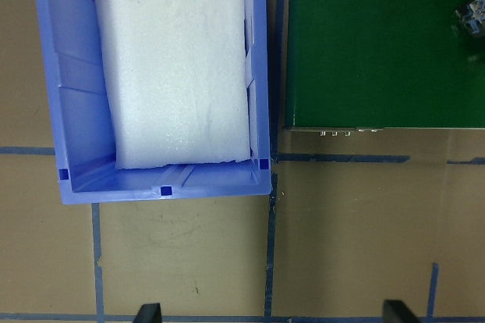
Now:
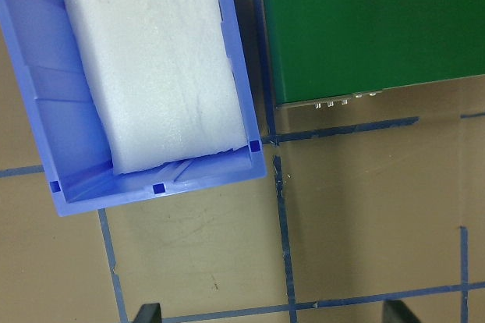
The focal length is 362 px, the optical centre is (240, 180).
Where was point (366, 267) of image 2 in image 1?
[342, 289]
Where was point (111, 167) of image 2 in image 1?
[113, 160]
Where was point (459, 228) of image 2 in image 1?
[432, 264]
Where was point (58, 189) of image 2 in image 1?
[66, 178]
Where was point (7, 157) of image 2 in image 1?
[7, 135]
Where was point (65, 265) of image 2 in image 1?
[49, 251]
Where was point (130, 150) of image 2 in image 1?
[136, 147]
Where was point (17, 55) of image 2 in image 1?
[48, 42]
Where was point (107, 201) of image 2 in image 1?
[114, 196]
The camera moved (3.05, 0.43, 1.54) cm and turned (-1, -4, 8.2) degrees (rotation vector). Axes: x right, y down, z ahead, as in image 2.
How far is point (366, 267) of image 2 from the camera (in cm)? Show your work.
Match in image 1: (342, 289)
Lens distortion: small
Corrected for the turn = (342, 289) rotated by (1, 4, -8.2) degrees = (384, 267)
Disparity in x = 384 - 366 = 18 px
Pixels from centre = 384 - 240 = 144 px
Depth = (focal length · move right - pixels from centre · move ahead) / disparity = (362 · 3.05 - 144 · 1.54) / 18 = (1104.1 - 221.76) / 18 = 882.34 / 18 = 49.0 cm
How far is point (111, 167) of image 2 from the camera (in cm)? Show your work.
Match in image 1: (113, 160)
Lens distortion: small
Corrected for the turn = (113, 160) rotated by (1, 4, -8.2) degrees = (139, 170)
Disparity in x = 139 - 111 = 28 px
Pixels from centre = 139 - 240 = -101 px
Depth = (focal length · move right - pixels from centre · move ahead) / disparity = (362 · 3.05 - (-101) · 1.54) / 28 = (1104.1 - (-155.54)) / 28 = 1259.64 / 28 = 45.0 cm
